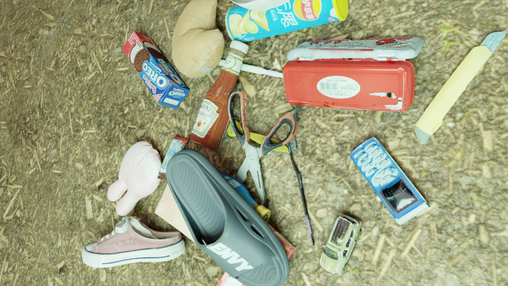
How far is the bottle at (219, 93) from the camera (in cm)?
68.7
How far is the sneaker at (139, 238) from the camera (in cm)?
72.7
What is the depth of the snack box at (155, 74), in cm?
81.2
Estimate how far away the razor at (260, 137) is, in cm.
65.8
